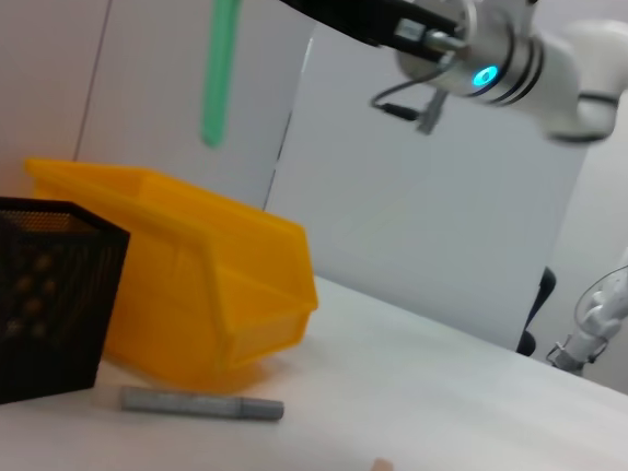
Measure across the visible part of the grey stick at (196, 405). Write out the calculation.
Physical size ≈ 11.3 cm
Edges: (119, 398), (284, 413)
Apparent size = √((284 − 119)² + (413 − 398)²) = 166 px
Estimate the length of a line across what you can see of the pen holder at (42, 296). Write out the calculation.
Physical size ≈ 13.0 cm
Edges: (55, 201), (55, 393)
Apparent size = 393 − 201 = 192 px
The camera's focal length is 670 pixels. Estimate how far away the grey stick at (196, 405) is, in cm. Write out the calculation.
Distance = focal length × physical size ÷ apparent size = 670 × 11.3 ÷ 166 = 45.6 cm
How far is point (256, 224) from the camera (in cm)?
58.7
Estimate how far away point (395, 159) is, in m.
0.93
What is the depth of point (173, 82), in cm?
69.7
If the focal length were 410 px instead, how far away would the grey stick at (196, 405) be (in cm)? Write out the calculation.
Distance = focal length × physical size ÷ apparent size = 410 × 11.3 ÷ 166 = 27.9 cm
